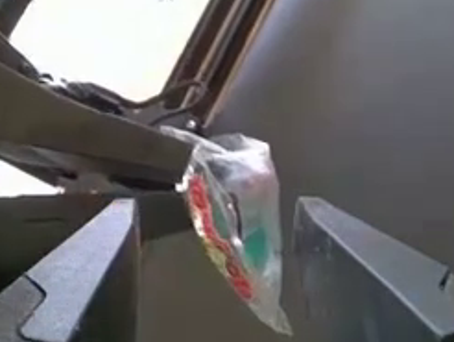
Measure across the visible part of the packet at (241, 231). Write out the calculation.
True span ≈ 1.7 cm
Edges: (198, 235), (279, 229)
Span in the image = √((279 − 198)² + (235 − 229)²) = 81 px
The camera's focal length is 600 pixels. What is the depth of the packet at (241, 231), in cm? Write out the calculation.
Depth = focal length × true span / span in the image = 600 × 1.7 / 81 = 12.6 cm
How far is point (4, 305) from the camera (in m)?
0.07
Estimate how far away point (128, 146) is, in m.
0.14
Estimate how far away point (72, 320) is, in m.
0.06
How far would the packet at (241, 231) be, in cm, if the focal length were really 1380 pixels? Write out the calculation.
Depth = focal length × true span / span in the image = 1380 × 1.7 / 81 = 29.0 cm
